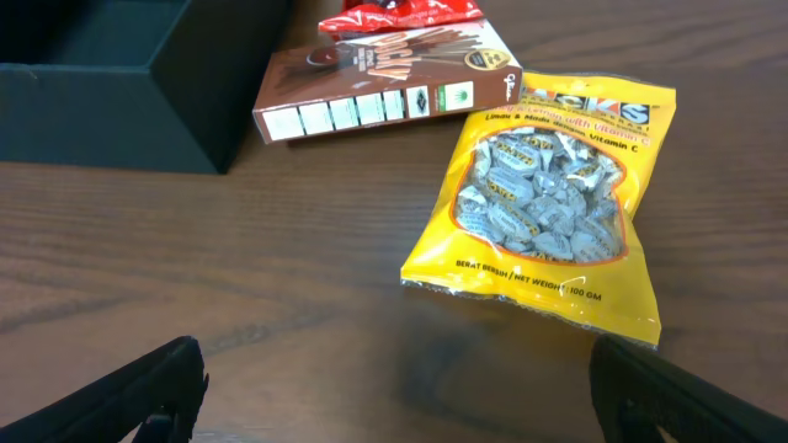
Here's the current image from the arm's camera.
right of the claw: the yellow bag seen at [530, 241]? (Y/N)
Y
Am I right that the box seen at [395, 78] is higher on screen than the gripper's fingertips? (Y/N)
Y.
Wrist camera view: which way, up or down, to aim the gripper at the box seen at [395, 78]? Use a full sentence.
To line up on the box seen at [395, 78], the camera view shows the gripper should go up.
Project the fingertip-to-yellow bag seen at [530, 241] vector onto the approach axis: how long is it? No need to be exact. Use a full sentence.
Moving straight along its axis, the tool tip reaches the level of the yellow bag seen at [530, 241] after 9 cm.
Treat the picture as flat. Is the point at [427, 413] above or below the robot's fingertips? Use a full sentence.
In the picture, the point at [427, 413] is below the robot's fingertips.
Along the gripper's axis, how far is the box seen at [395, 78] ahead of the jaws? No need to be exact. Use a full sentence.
In the gripper's forward direction, the gap from the tips to the box seen at [395, 78] measures 16 cm.
